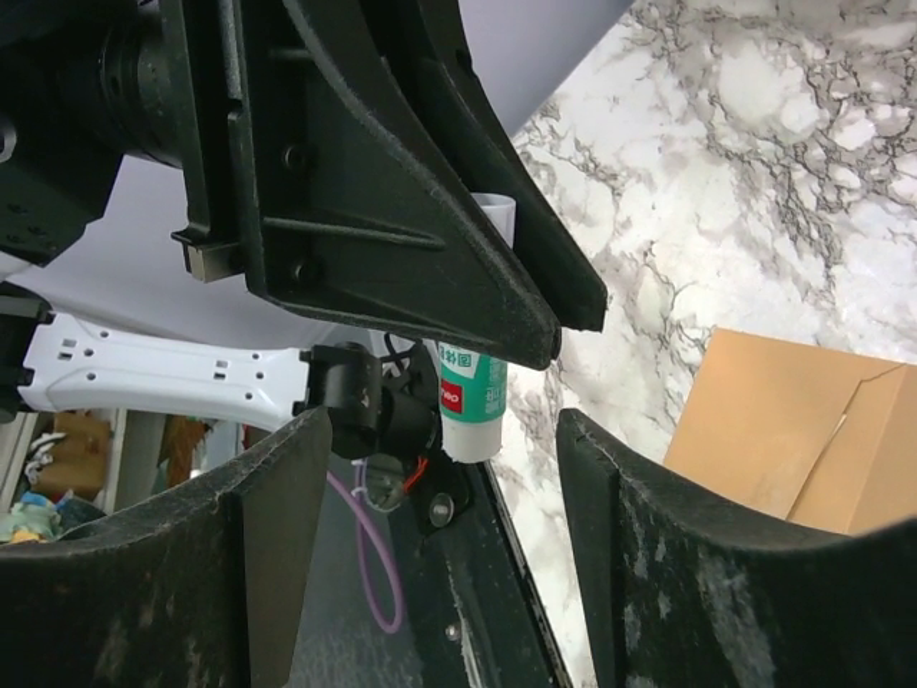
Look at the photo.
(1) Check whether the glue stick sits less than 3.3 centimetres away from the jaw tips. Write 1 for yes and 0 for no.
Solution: 1
